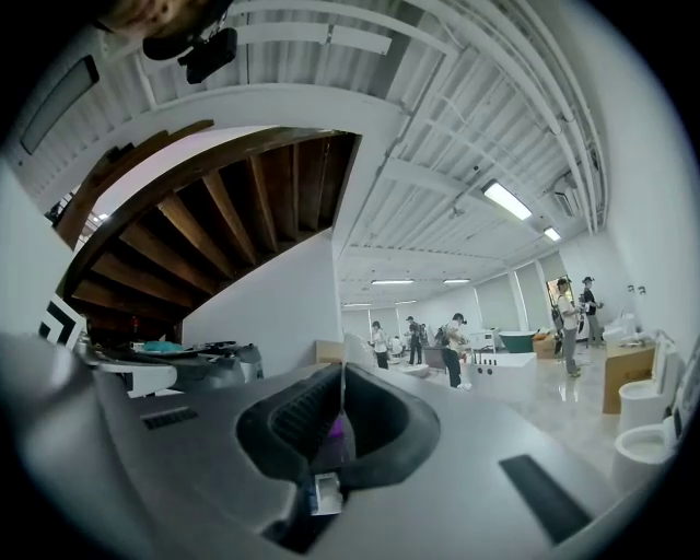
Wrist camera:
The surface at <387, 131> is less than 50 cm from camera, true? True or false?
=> False.
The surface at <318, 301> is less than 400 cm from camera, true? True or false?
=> True.
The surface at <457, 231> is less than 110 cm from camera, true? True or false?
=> False.
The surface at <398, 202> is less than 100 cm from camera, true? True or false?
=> False.
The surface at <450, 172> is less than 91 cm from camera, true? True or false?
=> False.
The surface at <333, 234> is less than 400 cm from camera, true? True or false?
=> True.
